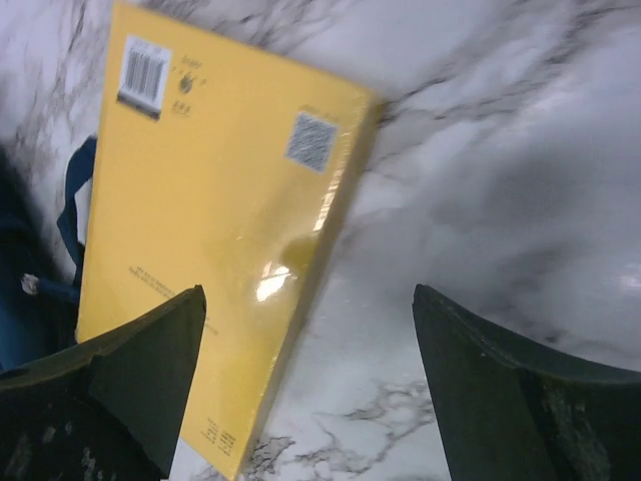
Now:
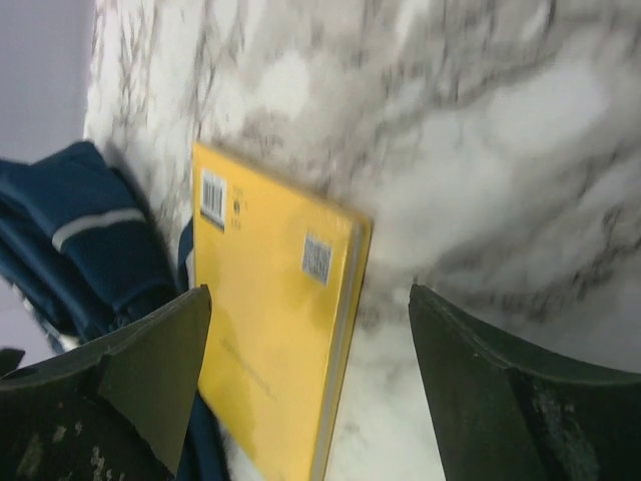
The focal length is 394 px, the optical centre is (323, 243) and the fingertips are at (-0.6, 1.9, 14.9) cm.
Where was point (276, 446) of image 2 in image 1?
[213, 389]
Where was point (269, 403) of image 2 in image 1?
[207, 337]
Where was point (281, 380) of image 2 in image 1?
[228, 308]
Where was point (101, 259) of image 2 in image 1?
out of view
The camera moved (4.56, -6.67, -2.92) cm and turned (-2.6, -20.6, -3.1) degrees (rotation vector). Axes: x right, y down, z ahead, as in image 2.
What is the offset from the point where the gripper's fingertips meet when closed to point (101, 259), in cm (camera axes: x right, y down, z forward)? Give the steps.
In image 1: out of view, so can't triangulate
Depth by eye ≈ 32.3 cm
Right of the camera ≈ -18.4 cm
Down from the camera ≈ 1.3 cm
From the fingertips = (right, down, depth) − fingertips = (-18.4, 1.3, 32.3) − (-0.6, 1.9, 14.9) = (-17.8, -0.6, 17.4) cm
Would the fingertips close on that exact spot? no
